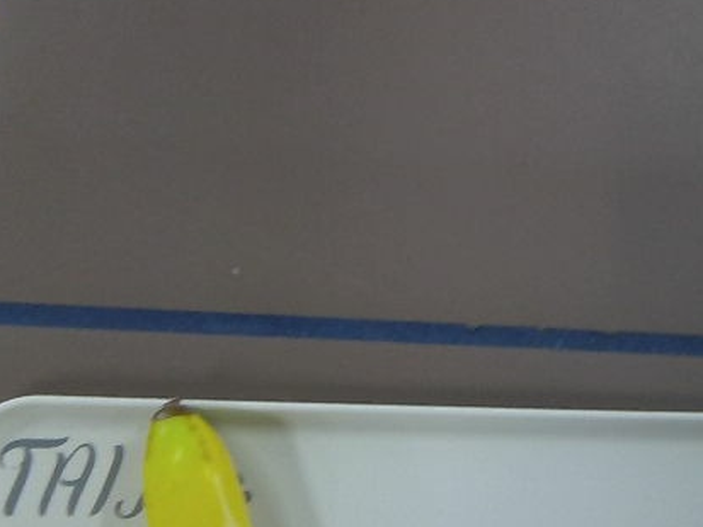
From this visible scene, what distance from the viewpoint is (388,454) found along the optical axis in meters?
0.35

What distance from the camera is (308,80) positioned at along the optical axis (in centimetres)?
37.3

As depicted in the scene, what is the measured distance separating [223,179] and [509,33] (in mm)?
156

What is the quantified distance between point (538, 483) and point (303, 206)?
0.16m

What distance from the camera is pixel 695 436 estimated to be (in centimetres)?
35.4

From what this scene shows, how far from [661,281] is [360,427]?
157 millimetres

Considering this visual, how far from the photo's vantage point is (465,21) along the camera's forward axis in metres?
0.38

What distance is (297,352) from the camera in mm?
353

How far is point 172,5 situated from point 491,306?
0.674 ft

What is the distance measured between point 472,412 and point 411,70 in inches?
6.40

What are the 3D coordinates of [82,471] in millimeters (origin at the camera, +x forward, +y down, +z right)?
(338, 86, -111)

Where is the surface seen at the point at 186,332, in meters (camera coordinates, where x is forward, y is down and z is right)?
(0.352, 0.030, -0.072)

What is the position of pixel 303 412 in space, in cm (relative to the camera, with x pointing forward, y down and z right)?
(34.5, 6.4, -2.0)

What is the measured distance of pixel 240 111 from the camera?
14.51 inches

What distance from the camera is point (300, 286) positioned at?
357 millimetres

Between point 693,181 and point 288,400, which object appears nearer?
point 288,400

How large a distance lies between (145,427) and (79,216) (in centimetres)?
9.7

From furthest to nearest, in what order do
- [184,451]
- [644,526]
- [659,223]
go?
[659,223]
[644,526]
[184,451]

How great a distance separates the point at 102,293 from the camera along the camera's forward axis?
1.155ft

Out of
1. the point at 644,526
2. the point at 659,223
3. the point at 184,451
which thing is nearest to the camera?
the point at 184,451

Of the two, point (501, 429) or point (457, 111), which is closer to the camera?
point (501, 429)

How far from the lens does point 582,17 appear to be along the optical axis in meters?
0.39

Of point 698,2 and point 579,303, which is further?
point 698,2
